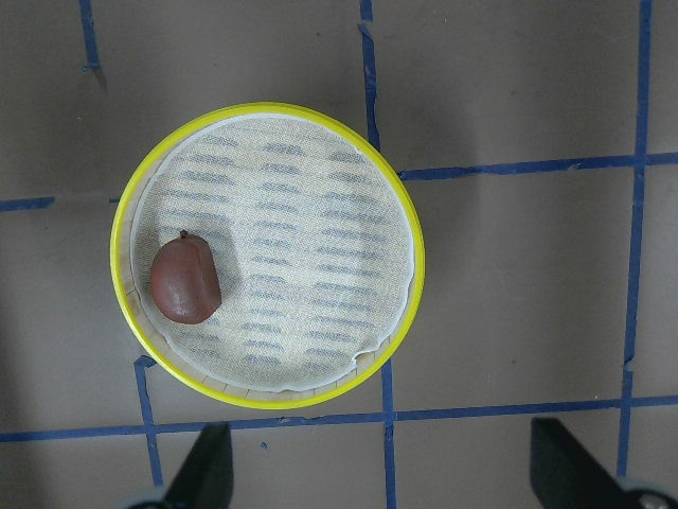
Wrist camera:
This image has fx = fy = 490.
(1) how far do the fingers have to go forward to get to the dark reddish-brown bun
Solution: Roughly 19.1 centimeters ahead of the tips.
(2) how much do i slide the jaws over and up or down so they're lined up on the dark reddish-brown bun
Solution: I'd say 12.2 centimeters left and 1.8 centimeters up.
